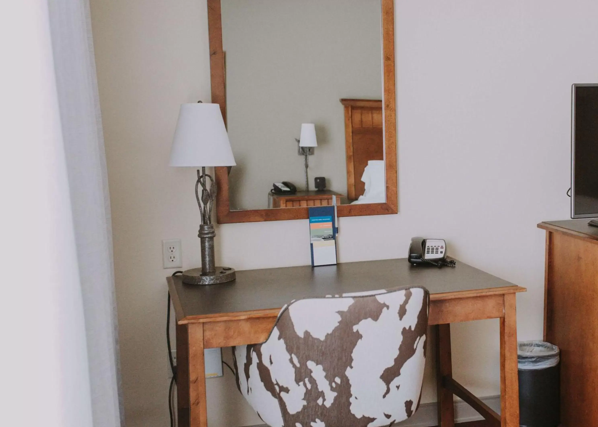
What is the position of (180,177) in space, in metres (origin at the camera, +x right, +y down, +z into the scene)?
(-0.44, -0.13, 2.00)

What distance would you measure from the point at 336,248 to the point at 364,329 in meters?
0.82

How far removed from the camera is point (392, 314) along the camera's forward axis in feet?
4.45

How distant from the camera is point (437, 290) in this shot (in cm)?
167

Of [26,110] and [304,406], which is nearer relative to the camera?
[26,110]

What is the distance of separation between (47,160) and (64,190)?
8 cm

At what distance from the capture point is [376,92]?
2.12 m

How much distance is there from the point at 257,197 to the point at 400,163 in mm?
607

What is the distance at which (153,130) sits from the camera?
6.42ft

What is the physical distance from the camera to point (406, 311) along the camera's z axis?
4.51 feet

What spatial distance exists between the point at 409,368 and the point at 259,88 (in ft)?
3.74

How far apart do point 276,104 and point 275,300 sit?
786 mm

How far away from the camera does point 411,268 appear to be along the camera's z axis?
1.99 m

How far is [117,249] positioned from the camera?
196 centimetres

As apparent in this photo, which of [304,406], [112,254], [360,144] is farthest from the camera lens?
[360,144]

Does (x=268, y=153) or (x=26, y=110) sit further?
(x=268, y=153)

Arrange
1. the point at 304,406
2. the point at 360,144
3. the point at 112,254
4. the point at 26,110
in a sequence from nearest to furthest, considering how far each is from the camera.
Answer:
the point at 26,110 → the point at 304,406 → the point at 112,254 → the point at 360,144

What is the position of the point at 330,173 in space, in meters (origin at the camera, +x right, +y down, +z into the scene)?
(0.12, -0.16, 2.09)

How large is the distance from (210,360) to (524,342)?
1.33 metres

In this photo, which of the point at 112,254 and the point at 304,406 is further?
the point at 112,254

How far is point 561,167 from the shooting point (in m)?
2.34

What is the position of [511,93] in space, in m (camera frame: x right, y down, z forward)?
(0.89, -0.50, 2.26)

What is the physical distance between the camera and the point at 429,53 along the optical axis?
7.12ft
